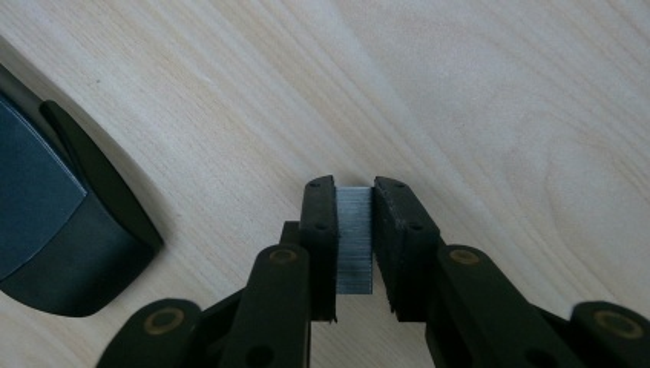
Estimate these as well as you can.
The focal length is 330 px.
depth reading for point <437, 101> (centimetres): 11
distance camera to point <407, 215> (centimetres): 8
point <373, 301> distance from lens (centimetres): 12
